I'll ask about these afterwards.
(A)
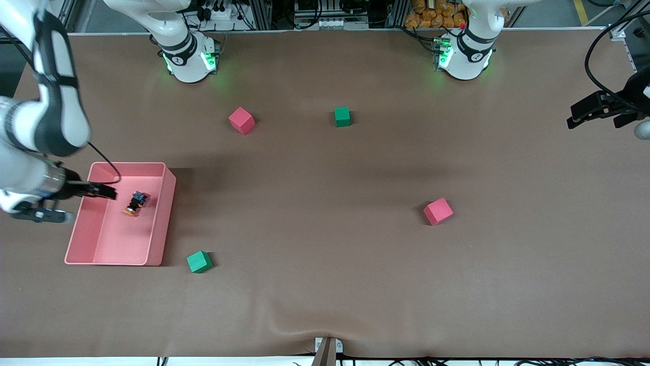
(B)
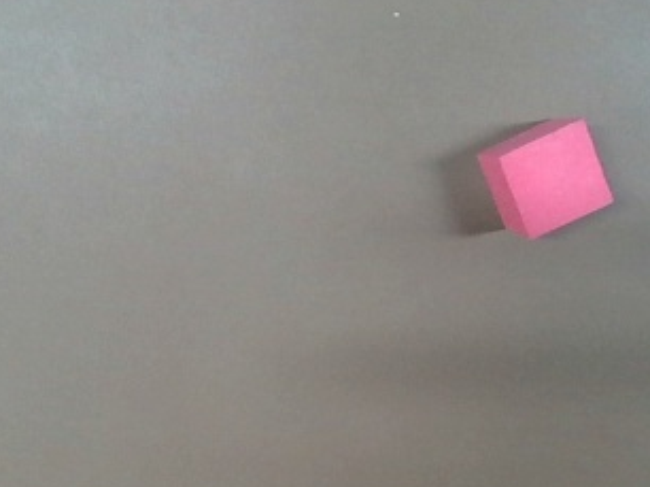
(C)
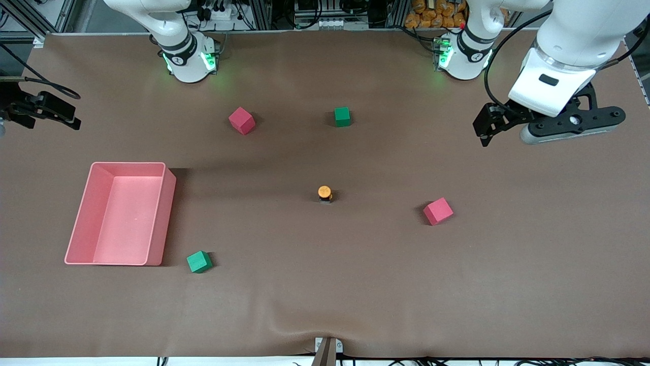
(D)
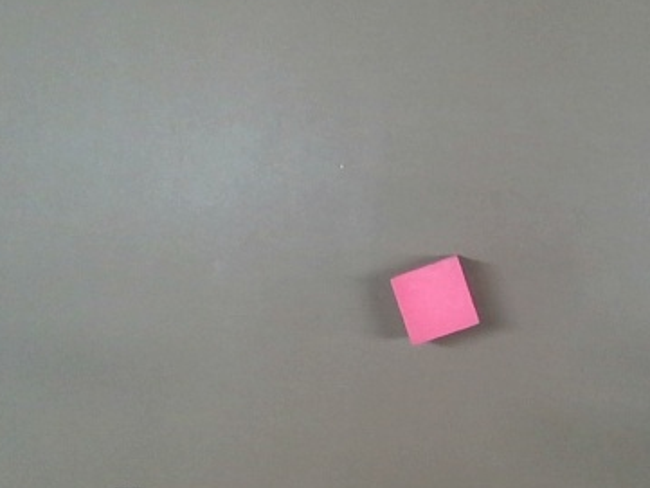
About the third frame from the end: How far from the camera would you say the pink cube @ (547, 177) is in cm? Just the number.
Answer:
54.6
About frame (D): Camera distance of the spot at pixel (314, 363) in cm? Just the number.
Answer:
65.2
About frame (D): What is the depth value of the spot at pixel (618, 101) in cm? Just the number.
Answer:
59.5
